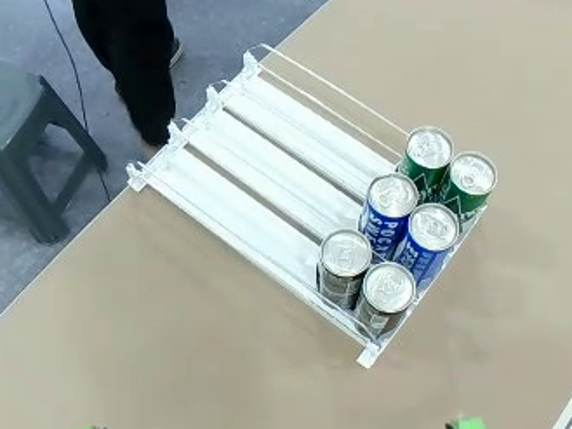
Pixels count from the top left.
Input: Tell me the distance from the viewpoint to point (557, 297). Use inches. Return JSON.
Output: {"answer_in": 28.5}
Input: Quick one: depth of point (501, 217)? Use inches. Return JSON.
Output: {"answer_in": 30.3}
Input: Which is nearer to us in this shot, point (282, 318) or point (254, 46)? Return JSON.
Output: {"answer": "point (282, 318)"}
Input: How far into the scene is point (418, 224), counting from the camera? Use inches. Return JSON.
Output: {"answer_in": 23.9}
